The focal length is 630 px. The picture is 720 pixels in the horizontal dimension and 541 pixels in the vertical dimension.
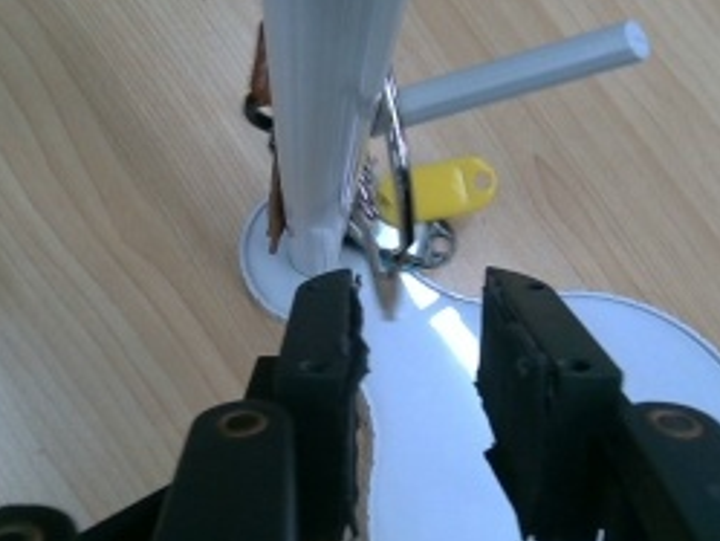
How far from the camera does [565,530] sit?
0.264 ft

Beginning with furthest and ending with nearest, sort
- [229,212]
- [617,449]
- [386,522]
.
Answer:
1. [229,212]
2. [386,522]
3. [617,449]

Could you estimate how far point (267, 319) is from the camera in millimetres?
257

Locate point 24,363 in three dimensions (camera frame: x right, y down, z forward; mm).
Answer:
(-132, 37, 248)

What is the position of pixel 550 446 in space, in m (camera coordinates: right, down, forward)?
(0.024, 0.022, 0.077)

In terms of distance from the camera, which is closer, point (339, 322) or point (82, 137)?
point (339, 322)

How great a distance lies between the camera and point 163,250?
0.851 feet

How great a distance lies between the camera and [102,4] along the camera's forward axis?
0.277 m

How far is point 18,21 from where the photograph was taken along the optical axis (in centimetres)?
27.3

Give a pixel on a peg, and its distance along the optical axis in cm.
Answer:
(521, 67), 11.2 cm

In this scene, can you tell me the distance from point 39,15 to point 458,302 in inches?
8.56

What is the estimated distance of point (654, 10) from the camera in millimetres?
296

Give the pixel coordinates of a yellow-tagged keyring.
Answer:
(435, 189)

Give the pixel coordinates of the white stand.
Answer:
(333, 82)

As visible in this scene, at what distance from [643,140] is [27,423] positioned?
286mm

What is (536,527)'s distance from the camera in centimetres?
8.1

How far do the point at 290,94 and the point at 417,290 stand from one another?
158 millimetres

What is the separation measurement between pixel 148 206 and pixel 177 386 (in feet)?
0.246

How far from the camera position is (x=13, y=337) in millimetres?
249

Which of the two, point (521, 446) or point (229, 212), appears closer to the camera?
point (521, 446)
